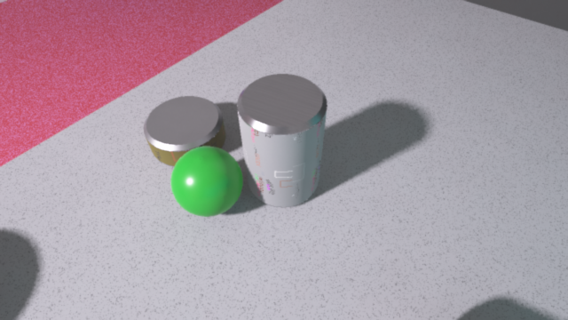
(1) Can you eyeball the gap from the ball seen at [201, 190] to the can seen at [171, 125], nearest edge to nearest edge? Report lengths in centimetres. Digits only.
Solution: 1.6
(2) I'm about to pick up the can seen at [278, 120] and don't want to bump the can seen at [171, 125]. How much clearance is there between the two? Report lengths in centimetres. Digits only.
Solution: 4.3
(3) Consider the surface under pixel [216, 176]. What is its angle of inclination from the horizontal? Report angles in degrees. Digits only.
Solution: 37
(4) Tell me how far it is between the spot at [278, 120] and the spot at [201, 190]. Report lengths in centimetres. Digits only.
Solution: 9.0
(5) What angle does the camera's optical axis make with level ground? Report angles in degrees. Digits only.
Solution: 50
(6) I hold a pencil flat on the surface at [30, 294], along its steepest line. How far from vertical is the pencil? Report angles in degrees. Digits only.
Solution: 90
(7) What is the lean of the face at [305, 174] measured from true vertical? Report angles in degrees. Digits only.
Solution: 0
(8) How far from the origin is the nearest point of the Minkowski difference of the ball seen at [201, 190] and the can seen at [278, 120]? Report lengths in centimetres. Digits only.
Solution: 0.6
